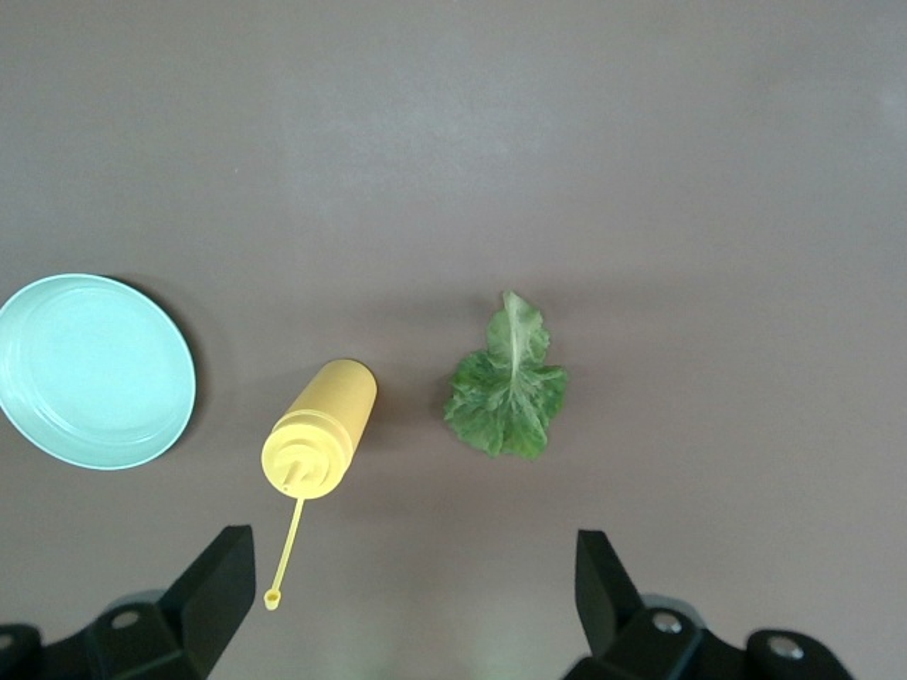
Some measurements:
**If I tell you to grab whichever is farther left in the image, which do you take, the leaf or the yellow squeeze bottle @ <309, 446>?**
the yellow squeeze bottle

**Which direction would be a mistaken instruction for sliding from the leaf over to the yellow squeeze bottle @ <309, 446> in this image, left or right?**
right

